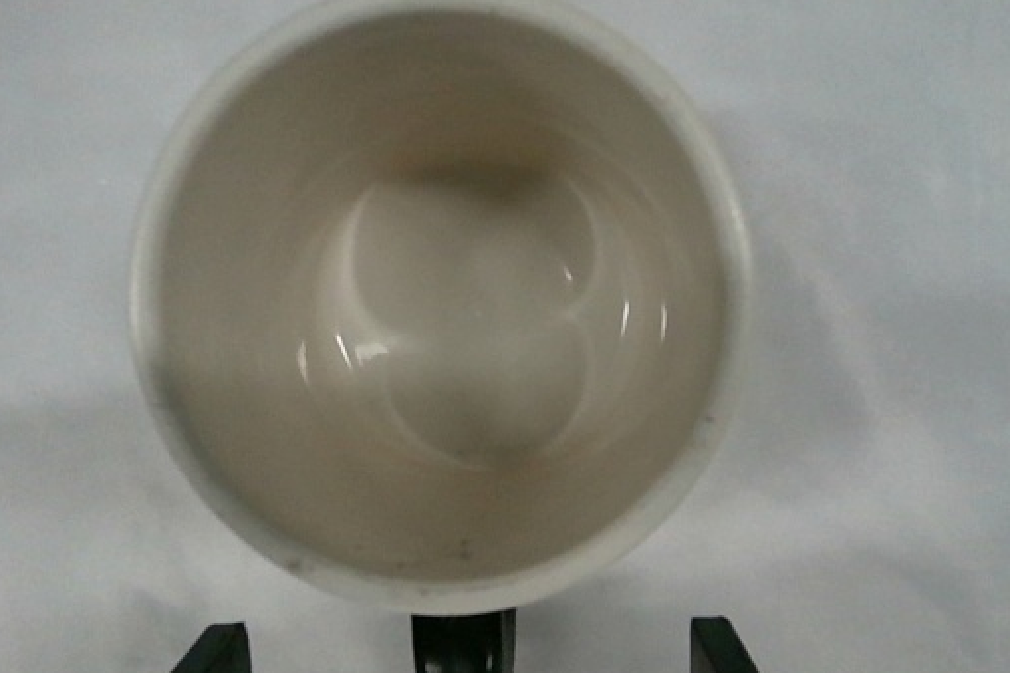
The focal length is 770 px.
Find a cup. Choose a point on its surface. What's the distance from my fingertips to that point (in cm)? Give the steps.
Where the fingertips would meet: pixel (472, 636), depth ≈ 16.4 cm
Cup: pixel (441, 278), depth ≈ 18.5 cm
Forward = object depth − fingertip depth = 18.5 − 16.4 = 2.1 cm
Right of the fingertips ≈ -0.9 cm
Down from the fingertips ≈ -7.8 cm
Total distance = √(forward² + right² + down²) = √(2.1² + (-0.9)² + (-7.8)²) = 8.1 cm
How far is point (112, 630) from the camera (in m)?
0.206
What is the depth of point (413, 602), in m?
0.124
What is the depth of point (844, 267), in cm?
18.5
